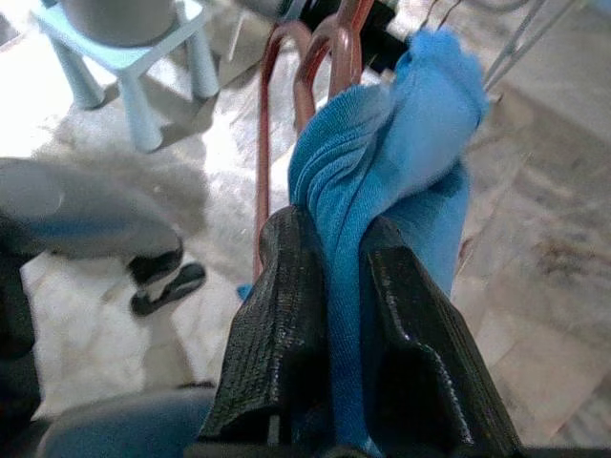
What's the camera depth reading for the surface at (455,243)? 0.132 metres.
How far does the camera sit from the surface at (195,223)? 1.010 metres.
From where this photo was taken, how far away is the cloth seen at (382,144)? 0.095 metres.
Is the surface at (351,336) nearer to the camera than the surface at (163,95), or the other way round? The surface at (351,336).
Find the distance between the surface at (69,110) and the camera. 1.091 metres.
